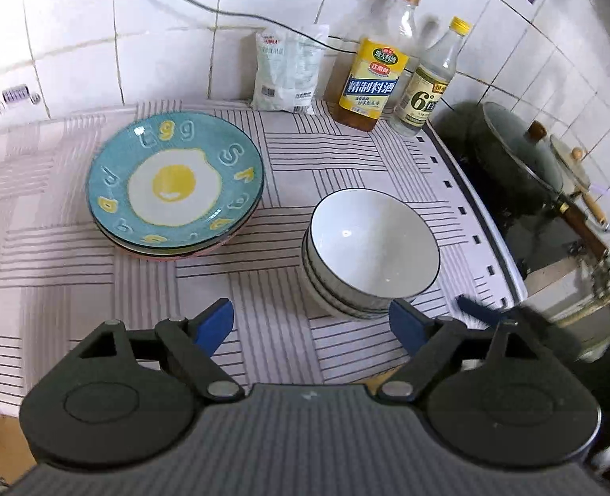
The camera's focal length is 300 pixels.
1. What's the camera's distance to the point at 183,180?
296 mm
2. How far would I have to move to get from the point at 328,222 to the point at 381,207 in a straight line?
54 mm
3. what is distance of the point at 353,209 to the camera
263 mm
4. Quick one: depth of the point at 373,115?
425 mm
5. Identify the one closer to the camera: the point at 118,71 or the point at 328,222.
the point at 328,222
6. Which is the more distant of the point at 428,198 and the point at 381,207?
the point at 428,198
